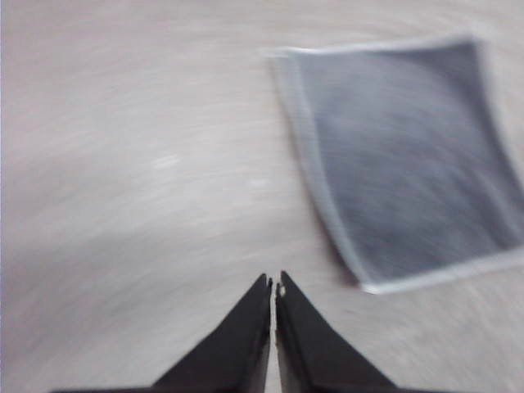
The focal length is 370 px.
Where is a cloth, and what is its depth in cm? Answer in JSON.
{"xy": [408, 155], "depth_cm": 36.5}
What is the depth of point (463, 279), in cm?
32.8
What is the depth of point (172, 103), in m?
0.32
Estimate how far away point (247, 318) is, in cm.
9.3
